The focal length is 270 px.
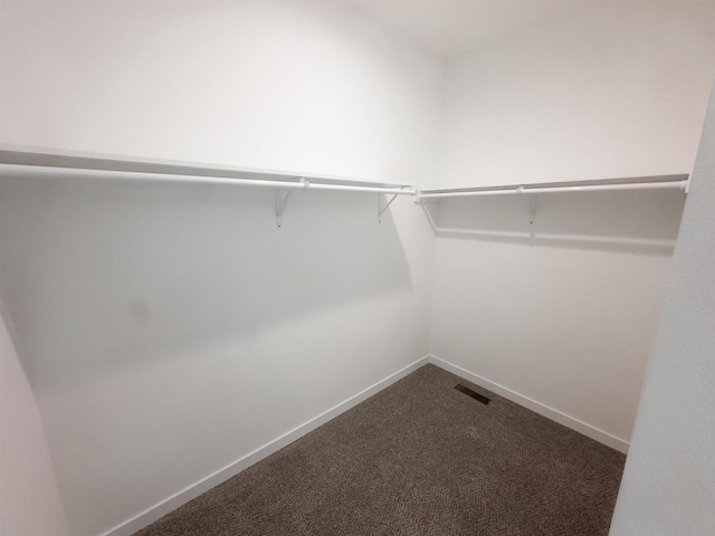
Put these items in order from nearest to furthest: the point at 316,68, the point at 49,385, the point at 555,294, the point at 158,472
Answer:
the point at 49,385
the point at 158,472
the point at 316,68
the point at 555,294

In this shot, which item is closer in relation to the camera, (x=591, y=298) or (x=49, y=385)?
(x=49, y=385)

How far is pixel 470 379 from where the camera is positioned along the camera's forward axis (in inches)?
92.6

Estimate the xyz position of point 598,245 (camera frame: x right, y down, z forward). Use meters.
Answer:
(1.41, -0.13, 1.61)

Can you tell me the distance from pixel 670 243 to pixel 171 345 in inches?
97.9

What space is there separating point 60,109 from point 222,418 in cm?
146

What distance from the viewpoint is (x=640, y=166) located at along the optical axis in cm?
145

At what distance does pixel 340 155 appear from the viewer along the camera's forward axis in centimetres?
169

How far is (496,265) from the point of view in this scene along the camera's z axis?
2.07 m

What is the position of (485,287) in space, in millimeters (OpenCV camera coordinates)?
(1003, 153, 2156)

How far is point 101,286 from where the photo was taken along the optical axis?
1.08m

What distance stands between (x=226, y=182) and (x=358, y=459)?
5.37ft

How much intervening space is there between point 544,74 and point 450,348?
2.10m

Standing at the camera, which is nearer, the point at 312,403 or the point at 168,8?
the point at 168,8

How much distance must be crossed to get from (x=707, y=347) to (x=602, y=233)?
155cm

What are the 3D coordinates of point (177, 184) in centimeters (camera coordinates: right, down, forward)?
(-78, -36, 119)

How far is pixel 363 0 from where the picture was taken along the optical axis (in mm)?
1554

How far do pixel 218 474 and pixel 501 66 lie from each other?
3.04 meters

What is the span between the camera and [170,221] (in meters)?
1.19

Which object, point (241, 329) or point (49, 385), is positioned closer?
point (49, 385)

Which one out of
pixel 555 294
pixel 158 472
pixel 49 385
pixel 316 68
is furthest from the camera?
pixel 555 294

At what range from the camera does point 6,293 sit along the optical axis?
36.3 inches

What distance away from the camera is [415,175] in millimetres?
2148
